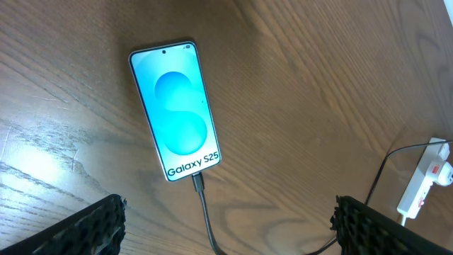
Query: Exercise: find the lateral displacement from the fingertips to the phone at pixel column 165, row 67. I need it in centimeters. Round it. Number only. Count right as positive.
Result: -6
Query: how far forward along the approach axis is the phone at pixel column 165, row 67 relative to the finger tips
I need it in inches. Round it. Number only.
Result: 7
